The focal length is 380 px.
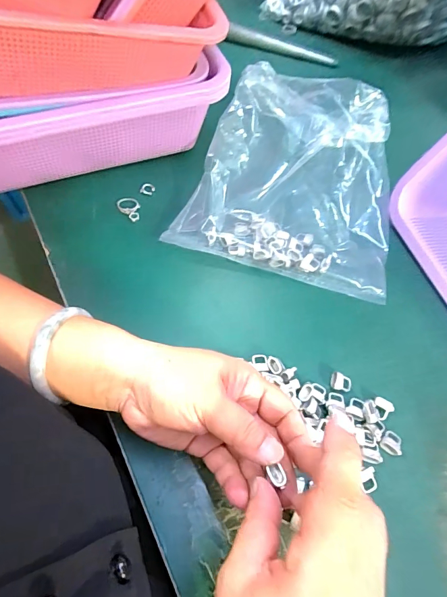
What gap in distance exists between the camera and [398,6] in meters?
0.558

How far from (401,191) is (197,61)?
0.247 meters

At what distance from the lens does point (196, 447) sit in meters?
0.245

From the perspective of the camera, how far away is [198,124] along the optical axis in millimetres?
416

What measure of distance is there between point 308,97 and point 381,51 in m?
0.325

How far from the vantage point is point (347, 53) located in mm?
633

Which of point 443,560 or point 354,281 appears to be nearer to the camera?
point 443,560

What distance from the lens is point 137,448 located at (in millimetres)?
272

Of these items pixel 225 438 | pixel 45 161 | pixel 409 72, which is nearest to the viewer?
pixel 225 438

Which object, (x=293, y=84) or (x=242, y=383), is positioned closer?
(x=242, y=383)

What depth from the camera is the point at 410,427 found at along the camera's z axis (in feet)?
1.005

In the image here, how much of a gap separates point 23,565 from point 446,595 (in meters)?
0.271

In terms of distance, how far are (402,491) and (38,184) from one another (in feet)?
1.431

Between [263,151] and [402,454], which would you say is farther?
[263,151]

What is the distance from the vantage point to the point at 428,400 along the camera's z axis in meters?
0.320

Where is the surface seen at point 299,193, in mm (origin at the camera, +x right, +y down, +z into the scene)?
(80, -111, 418)

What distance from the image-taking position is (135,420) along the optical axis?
22.8 cm

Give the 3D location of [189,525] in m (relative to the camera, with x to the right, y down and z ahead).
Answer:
(-0.024, 0.159, 0.251)

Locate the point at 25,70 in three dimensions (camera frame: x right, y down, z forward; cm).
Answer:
(-16.1, -18.3, 30.9)

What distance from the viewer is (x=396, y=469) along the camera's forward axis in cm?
28.6

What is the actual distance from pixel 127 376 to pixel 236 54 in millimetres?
573

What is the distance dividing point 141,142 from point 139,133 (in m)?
0.017

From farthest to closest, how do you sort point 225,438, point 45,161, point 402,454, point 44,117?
point 45,161, point 44,117, point 402,454, point 225,438
